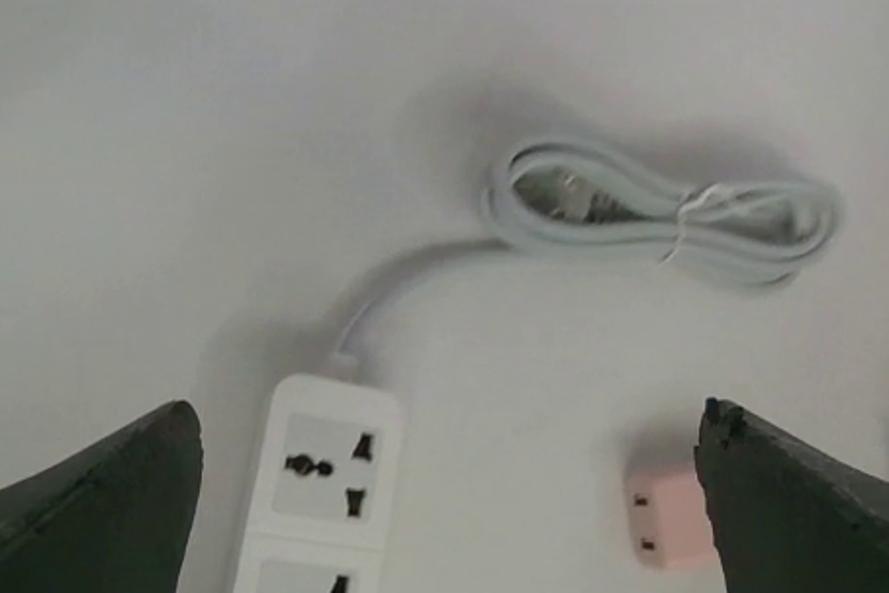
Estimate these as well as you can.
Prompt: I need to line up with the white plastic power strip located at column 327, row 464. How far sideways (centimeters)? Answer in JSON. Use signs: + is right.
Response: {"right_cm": -4.4}

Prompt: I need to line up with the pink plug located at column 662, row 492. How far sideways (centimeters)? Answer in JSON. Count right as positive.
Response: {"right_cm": 8.6}

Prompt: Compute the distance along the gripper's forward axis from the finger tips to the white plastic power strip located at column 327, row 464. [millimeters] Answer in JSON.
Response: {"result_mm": 69}

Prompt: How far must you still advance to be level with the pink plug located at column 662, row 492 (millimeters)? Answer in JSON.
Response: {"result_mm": 83}

